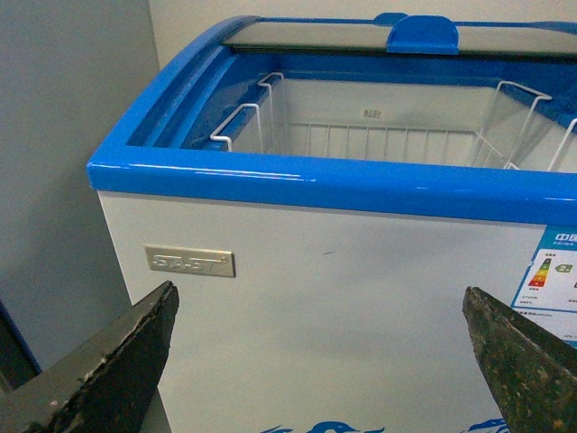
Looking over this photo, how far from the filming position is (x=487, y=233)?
0.782 feet

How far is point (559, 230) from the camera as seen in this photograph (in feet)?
0.758

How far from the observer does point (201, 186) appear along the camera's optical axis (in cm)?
24.4

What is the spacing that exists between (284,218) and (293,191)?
0.078 ft

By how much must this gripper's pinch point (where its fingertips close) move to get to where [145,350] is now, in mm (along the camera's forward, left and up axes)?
(-20, 41, -8)

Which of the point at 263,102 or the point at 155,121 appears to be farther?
the point at 263,102

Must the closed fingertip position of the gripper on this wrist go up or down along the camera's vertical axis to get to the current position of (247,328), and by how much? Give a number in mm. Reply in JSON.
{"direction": "down", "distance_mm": 71}

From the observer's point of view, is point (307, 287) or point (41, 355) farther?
point (41, 355)

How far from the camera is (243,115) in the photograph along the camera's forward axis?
0.444m

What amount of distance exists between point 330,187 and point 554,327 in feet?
0.692

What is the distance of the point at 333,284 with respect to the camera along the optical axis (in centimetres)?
27.5

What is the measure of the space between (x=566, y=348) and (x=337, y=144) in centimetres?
71.4

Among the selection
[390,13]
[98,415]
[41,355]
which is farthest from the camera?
[390,13]

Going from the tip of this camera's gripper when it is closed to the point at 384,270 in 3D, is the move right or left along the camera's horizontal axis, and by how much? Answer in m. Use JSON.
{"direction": "right", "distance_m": 0.061}

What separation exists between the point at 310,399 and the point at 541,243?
24.4cm

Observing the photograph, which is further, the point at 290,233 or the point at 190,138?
the point at 190,138

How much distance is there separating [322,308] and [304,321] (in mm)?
21

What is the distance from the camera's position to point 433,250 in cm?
25.0

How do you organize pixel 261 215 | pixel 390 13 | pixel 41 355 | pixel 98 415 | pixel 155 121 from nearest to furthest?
pixel 98 415 < pixel 261 215 < pixel 155 121 < pixel 41 355 < pixel 390 13

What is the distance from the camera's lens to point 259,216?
25.3 cm

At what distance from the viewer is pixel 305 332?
0.305 m

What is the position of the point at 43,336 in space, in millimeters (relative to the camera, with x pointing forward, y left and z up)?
(528, 362, -170)

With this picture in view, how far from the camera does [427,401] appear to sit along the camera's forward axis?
1.087 ft

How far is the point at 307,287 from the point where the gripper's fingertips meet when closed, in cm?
18.0

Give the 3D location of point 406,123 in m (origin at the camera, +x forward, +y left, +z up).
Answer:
(0.721, -0.237, 0.198)

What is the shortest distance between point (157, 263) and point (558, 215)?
284 millimetres

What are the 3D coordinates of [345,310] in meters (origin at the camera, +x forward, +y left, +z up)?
(0.287, -0.046, -0.071)
